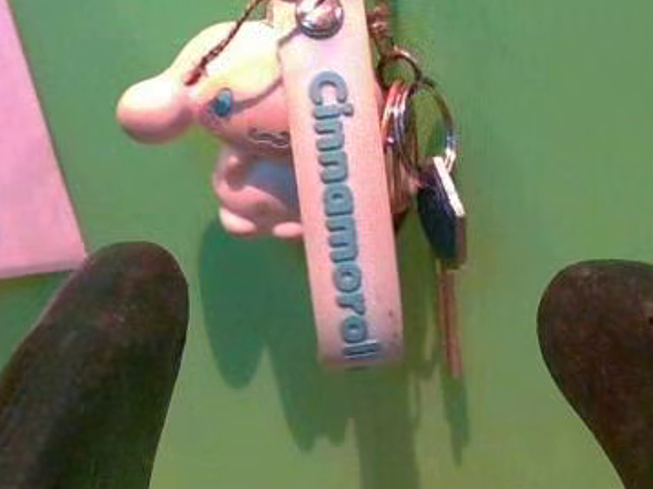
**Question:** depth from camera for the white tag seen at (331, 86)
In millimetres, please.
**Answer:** Depth: 102 millimetres.

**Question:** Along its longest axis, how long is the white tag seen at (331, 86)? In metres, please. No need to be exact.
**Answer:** Around 0.05 metres long.

